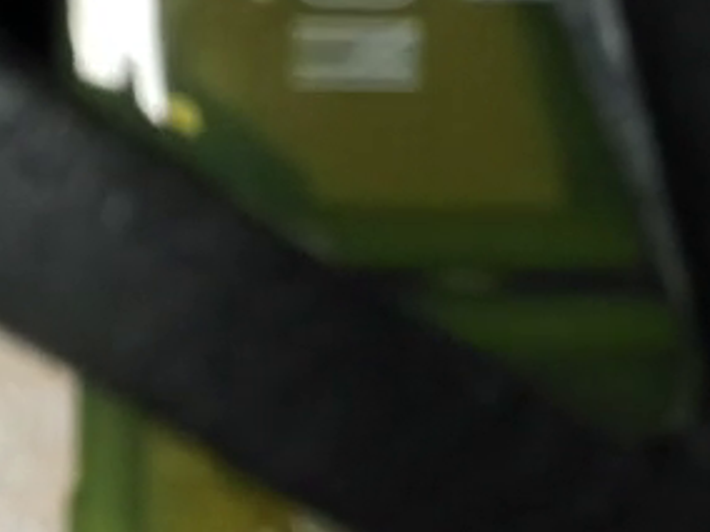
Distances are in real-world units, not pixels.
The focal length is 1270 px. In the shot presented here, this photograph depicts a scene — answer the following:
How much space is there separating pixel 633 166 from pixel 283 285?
19mm

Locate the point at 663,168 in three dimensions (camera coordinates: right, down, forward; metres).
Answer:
(0.014, -0.004, 0.057)

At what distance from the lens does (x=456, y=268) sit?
0.063 meters

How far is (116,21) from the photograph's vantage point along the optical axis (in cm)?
6.2

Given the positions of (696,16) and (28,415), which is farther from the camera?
(28,415)

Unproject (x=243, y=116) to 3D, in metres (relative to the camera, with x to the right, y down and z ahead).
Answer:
(-0.005, -0.007, 0.062)

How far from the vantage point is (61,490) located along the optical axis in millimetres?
262

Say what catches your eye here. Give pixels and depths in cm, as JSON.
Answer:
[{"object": "containers", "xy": [343, 36], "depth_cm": 6.2}]

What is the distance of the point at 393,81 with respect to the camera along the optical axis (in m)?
0.062

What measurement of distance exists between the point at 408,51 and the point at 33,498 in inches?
8.57

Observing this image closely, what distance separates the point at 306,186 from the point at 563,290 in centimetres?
1.4

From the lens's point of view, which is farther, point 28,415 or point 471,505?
point 28,415

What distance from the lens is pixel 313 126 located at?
0.204 feet

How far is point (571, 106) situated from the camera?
6.3 centimetres

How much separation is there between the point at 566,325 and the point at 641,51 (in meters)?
0.015

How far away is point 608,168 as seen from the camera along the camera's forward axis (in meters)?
0.063

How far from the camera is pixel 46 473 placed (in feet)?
0.863
